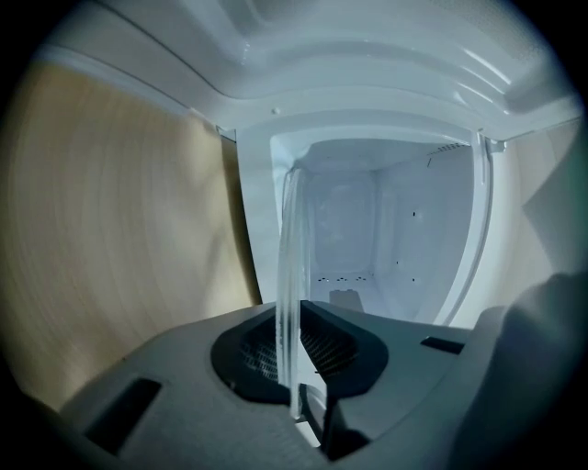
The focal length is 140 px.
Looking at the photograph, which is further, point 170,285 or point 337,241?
point 337,241

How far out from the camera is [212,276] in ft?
0.330

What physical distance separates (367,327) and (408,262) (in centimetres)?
23.0

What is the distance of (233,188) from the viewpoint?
124 mm

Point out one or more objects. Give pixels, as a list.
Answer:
- turntable plate (290, 275)

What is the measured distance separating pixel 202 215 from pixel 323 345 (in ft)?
0.405

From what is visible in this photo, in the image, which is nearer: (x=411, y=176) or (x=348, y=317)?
(x=348, y=317)

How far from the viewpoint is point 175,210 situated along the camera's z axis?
7.0 centimetres

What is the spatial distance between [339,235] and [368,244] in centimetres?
8.7

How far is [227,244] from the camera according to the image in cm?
11.9

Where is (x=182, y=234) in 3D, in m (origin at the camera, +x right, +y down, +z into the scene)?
(-0.073, 0.001, 0.076)

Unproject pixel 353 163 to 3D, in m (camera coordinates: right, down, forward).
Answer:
(0.127, -0.150, 0.269)

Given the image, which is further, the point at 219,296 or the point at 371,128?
the point at 219,296

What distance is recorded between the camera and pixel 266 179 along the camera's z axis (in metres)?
0.100

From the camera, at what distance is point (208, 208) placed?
97mm

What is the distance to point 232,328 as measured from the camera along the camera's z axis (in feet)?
0.205

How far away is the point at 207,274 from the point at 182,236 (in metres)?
0.036

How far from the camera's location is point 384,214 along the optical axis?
0.298m
